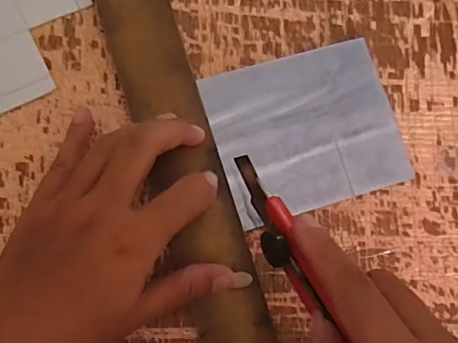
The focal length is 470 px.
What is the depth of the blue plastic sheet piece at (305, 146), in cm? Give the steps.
Edges: (220, 157), (390, 103)
Physical size ≈ 12.1 cm
Apparent size = √((390 - 220)² + (157 - 103)²) = 178 px
Distance = focal length · physical size / apparent size = 470 · 12.1 / 178 = 31.9 cm
